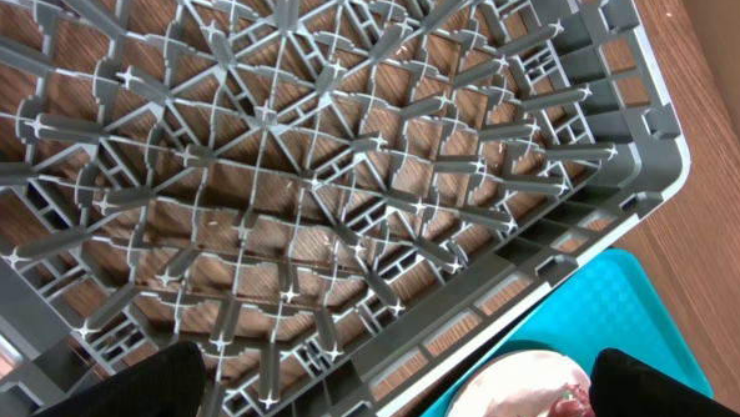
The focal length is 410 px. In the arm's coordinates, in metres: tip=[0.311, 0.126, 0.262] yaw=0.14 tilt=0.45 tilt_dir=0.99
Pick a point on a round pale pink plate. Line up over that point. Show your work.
Round pale pink plate: pixel (511, 392)
Where the gripper would land: (303, 224)
Gap right in the picture ≈ 0.198 m
Gap up in the picture ≈ -0.175 m
Picture right, in the arm's axes = (cos(yaw), sin(yaw)) = (cos(0.14), sin(0.14)) = (0.990, 0.140)
Picture up, in the arm's axes = (-sin(yaw), cos(yaw)) = (-0.140, 0.990)
Move = gap right · picture right + gap up · picture up = 0.198 · (0.990, 0.140) + (-0.175) · (-0.140, 0.990) = (0.221, -0.146) m
Goal = tip + move = (0.311, 0.126) + (0.221, -0.146) = (0.532, -0.020) m
Length of the move = √(0.221² + (-0.146)²) = 0.265 m
Lined up to begin with (within 0.02 m)? 0.265 ≥ 0.02, so no
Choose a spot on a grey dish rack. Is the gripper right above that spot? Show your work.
Grey dish rack: pixel (613, 136)
Where the gripper would land: (303, 224)
Gap right in the picture ≈ 0.283 m
Gap up in the picture ≈ 0.078 m
Picture right, in the arm's axes = (cos(yaw), sin(yaw)) = (cos(0.14), sin(0.14)) = (0.990, 0.140)
Picture up, in the arm's axes = (-sin(yaw), cos(yaw)) = (-0.140, 0.990)
Move = gap right · picture right + gap up · picture up = 0.283 · (0.990, 0.140) + 0.078 · (-0.140, 0.990) = (0.269, 0.117) m
Goal = tip + move = (0.311, 0.126) + (0.269, 0.117) = (0.580, 0.243) m
Length of the move = √(0.269² + 0.117²) = 0.293 m
Lined up (within 0.02 m)? 0.293 ≥ 0.02, so no
